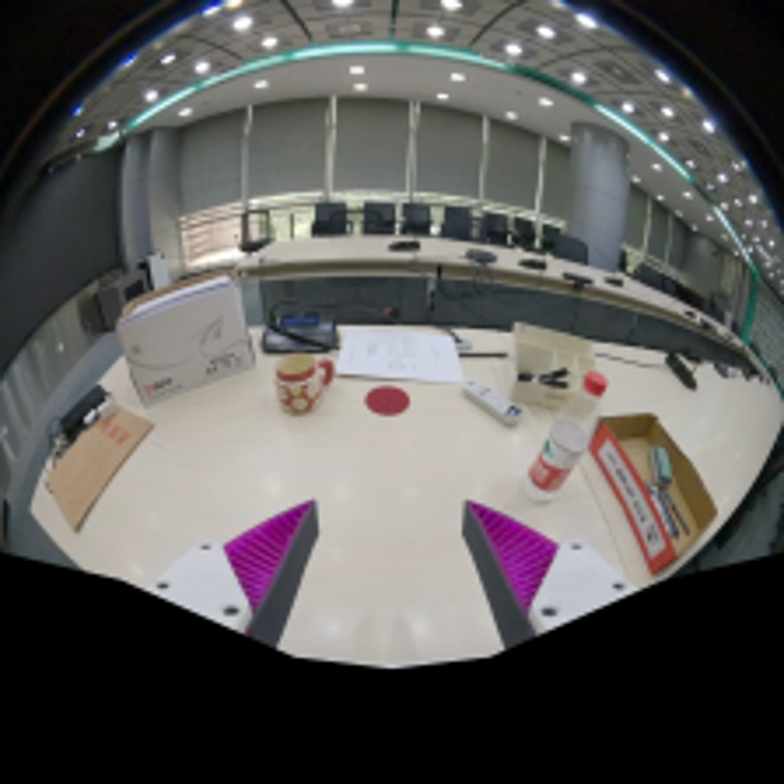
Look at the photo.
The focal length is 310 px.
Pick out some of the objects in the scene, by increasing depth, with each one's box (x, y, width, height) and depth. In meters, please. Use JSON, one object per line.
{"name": "clear plastic bottle", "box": [525, 371, 84, 129], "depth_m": 0.345}
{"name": "red patterned mug", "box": [276, 354, 60, 59], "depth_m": 0.536}
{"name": "white cardboard box", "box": [116, 276, 140, 130], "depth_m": 0.542}
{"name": "white remote control", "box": [462, 382, 63, 45], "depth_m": 0.578}
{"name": "red round coaster", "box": [364, 385, 46, 31], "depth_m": 0.625}
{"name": "open cardboard box", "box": [511, 322, 84, 88], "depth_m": 0.661}
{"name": "white paper sheet", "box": [336, 329, 126, 53], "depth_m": 0.751}
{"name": "black office chair", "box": [553, 234, 35, 32], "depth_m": 2.753}
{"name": "black office chair", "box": [312, 203, 42, 35], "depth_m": 3.914}
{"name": "black office chair", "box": [364, 203, 32, 31], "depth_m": 3.916}
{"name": "black office chair", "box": [399, 203, 31, 31], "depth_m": 4.246}
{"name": "black office chair", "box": [441, 206, 31, 36], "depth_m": 4.258}
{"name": "black office chair", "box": [483, 214, 28, 34], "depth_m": 4.425}
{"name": "black office chair", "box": [542, 224, 18, 28], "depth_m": 4.824}
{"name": "black office chair", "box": [511, 217, 25, 35], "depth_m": 4.831}

